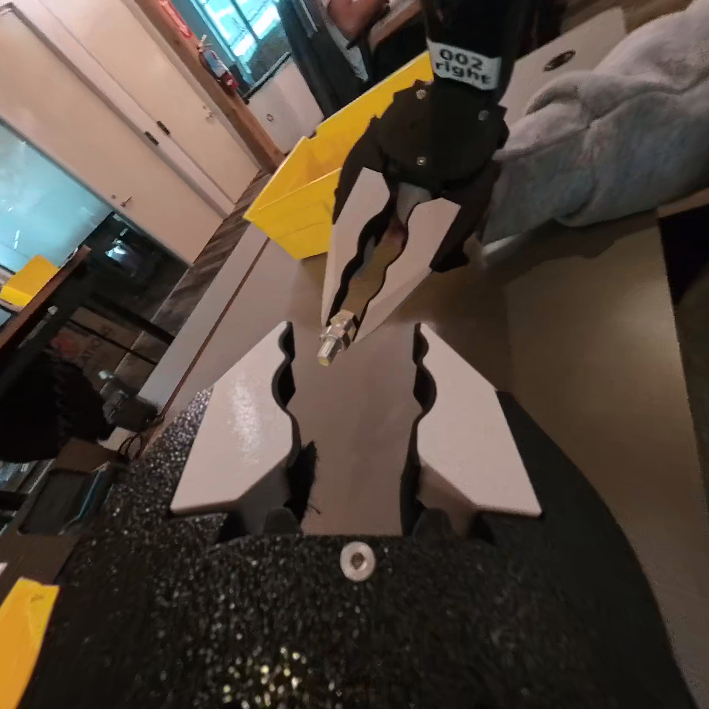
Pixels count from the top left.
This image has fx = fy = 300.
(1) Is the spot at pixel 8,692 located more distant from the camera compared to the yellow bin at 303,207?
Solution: Nope.
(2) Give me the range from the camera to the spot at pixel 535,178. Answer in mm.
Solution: 224 mm.
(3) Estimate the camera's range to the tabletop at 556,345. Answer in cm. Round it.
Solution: The camera is 20 cm from the tabletop at 556,345.
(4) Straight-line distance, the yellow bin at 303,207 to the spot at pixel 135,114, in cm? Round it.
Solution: Roughly 469 cm.
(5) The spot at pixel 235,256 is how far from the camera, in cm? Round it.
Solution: That's 72 cm.
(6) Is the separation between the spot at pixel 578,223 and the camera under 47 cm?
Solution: Yep.
